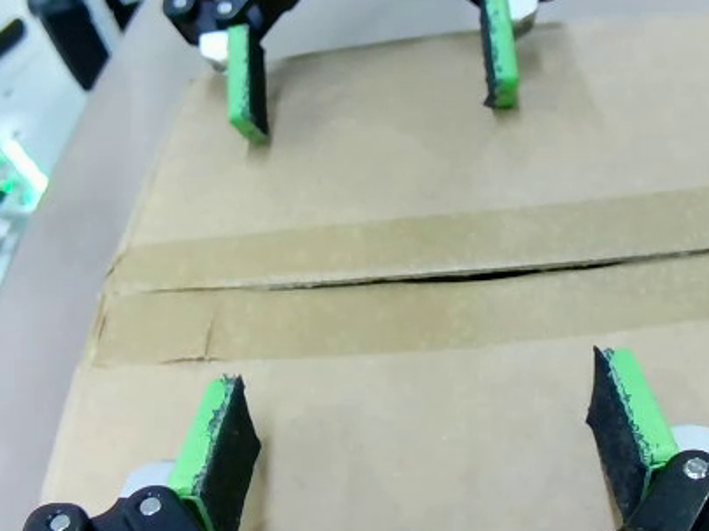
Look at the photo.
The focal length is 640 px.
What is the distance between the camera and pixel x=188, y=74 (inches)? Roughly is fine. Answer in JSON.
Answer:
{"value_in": 18}
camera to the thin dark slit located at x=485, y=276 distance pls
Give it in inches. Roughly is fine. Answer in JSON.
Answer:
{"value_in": 7}
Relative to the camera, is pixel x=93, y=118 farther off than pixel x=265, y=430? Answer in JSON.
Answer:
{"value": true}
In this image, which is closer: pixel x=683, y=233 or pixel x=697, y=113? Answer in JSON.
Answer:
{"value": "pixel x=683, y=233"}
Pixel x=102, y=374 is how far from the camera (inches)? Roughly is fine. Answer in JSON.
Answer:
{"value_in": 7}
